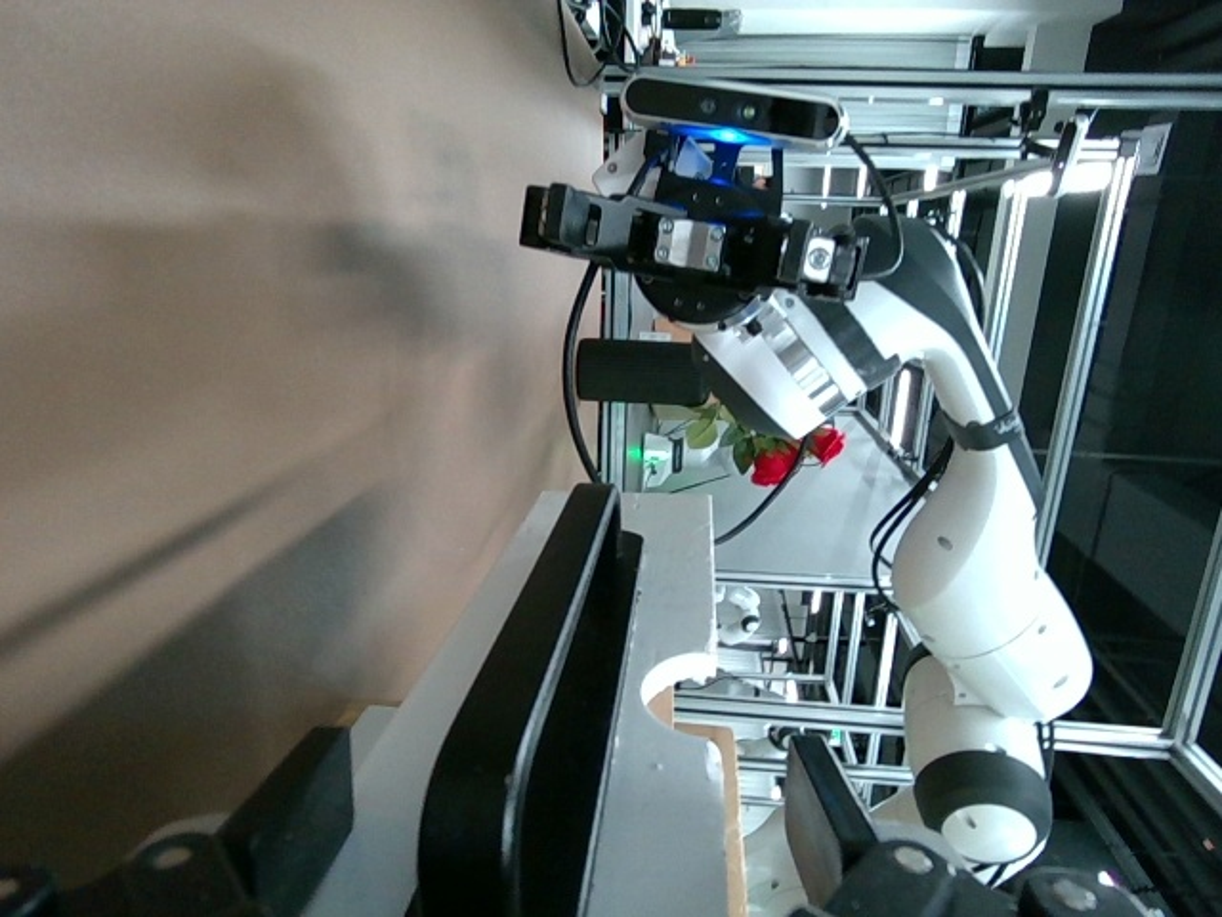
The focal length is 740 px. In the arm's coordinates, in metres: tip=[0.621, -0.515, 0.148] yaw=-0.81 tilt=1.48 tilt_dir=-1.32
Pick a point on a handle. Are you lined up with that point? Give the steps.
Handle: at (545, 707)
Where the gripper would land if it went straight down: (570, 746)
Gap right in the image ≈ -0.005 m
Gap up in the image ≈ 0.020 m
Image right, in the arm's axes = (cos(yaw), sin(yaw)) = (cos(-0.81), sin(-0.81)) = (0.689, -0.724)
Image up, in the arm's axes = (-sin(yaw), cos(yaw)) = (0.724, 0.689)
Move = gap right · image right + gap up · image up = -0.005 · (0.689, -0.724) + 0.020 · (0.724, 0.689) = (0.011, 0.017) m
New position = tip + move = (0.621, -0.515) + (0.011, 0.017) = (0.632, -0.498) m
Distance to move = √(0.011² + 0.017²) = 0.02025 m
Lined up (within 0.02 m)? 0.02025 ≥ 0.02, so no
